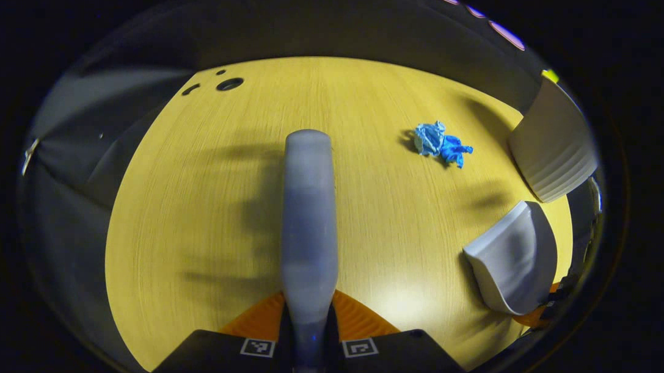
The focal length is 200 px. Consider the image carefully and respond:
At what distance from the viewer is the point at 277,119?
0.232 meters

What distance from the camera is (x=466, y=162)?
238 millimetres

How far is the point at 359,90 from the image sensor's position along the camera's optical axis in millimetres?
285

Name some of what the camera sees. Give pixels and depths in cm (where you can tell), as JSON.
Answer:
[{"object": "yellow worktop", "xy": [204, 211], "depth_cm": 16.5}, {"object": "small broom", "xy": [309, 223], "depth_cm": 11.3}, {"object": "dustpan", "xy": [513, 257]}, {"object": "blue trash", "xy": [440, 144], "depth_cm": 21.4}]

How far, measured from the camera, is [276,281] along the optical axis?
0.472ft

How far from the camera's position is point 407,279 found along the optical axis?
0.512 feet

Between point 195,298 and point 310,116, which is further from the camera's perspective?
point 310,116

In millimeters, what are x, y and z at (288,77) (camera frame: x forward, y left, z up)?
(291, 69, 221)

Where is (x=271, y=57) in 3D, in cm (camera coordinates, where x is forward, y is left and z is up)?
(34.3, 12.4, 34.4)

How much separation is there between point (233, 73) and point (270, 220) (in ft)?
1.196

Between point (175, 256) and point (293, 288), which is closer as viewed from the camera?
point (293, 288)

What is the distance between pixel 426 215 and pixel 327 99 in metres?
0.220

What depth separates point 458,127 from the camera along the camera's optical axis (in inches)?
10.82

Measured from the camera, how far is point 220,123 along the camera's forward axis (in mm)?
224

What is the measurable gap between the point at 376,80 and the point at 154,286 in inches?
18.97

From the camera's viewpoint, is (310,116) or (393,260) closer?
(393,260)

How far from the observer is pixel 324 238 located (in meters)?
0.111

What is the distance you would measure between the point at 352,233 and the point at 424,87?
0.372m
